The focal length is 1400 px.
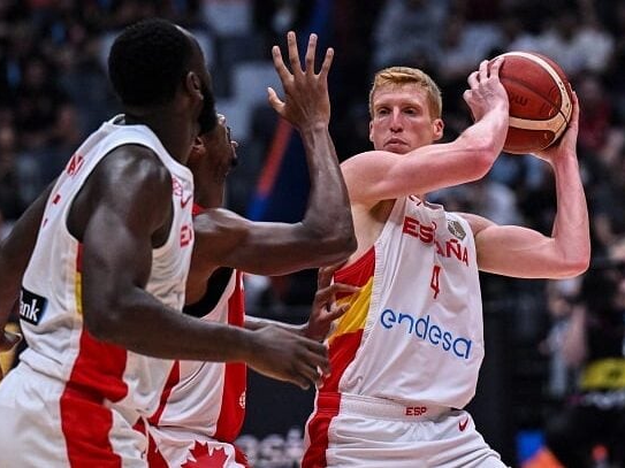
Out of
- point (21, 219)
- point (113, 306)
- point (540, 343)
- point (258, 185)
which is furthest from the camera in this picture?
point (258, 185)

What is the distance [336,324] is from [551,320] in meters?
6.49

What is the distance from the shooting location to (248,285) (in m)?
12.1

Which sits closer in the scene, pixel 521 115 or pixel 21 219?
pixel 21 219

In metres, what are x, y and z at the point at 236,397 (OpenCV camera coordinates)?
(-0.28, 0.61, 5.24)

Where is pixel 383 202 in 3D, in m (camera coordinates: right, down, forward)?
(0.29, -0.13, 5.71)

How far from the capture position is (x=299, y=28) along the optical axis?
1684 centimetres

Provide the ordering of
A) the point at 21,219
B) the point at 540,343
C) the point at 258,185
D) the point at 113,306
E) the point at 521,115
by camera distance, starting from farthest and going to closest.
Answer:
the point at 258,185 > the point at 540,343 > the point at 521,115 > the point at 21,219 > the point at 113,306

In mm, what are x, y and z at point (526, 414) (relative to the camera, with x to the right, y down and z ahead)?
(1630, 1376, 10645)

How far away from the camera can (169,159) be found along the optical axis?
4.20m

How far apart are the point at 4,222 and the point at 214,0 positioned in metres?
5.17

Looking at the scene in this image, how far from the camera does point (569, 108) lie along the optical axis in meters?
6.01

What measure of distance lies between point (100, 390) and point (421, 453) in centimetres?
165

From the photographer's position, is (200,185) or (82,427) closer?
(82,427)

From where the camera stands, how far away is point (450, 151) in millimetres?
5448

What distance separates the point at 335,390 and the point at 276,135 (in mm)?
9559

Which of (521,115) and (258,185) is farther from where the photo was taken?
(258,185)

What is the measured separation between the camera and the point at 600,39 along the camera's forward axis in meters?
15.9

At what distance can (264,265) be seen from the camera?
15.0ft

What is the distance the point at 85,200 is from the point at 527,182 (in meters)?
10.4

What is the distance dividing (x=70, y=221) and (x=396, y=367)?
1.76 meters

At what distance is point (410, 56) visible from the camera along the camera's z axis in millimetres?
15912

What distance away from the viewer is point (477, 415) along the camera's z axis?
28.6 feet
